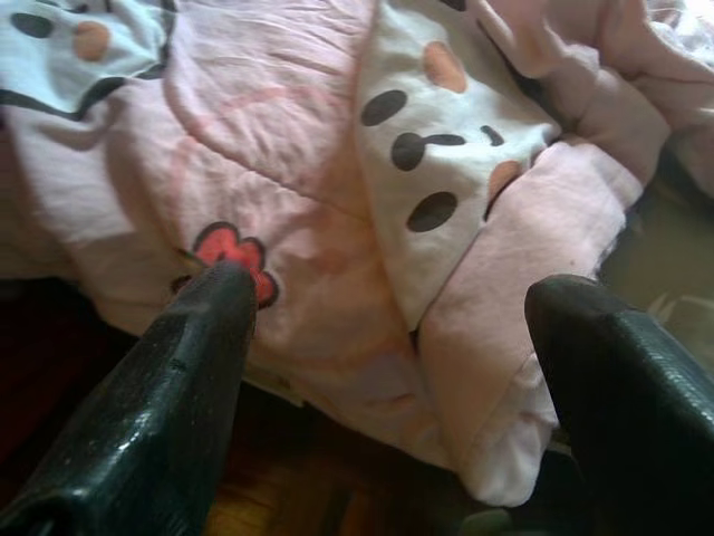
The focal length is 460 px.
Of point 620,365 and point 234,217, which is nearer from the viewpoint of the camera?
point 620,365

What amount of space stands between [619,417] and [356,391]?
0.207 metres

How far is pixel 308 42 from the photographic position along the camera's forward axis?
0.316 metres

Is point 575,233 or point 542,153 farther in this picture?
point 542,153

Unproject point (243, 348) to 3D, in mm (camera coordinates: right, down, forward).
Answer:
(-22, 16, 91)

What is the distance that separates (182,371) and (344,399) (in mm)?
225

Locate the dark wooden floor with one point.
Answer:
(279, 509)

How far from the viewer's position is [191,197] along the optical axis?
0.867 ft

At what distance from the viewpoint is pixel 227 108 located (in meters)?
0.288

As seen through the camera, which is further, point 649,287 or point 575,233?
point 649,287

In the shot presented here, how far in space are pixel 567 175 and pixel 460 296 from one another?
0.079m

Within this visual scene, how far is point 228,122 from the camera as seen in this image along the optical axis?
0.283 meters

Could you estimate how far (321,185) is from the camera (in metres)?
0.262

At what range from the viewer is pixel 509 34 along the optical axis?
0.226 m

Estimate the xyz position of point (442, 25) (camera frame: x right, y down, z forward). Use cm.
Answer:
(4.7, -12.9, 23.4)

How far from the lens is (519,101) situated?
0.749 ft

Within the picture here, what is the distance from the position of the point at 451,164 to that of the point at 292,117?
0.127 meters

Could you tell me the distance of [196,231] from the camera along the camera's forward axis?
26.1 cm
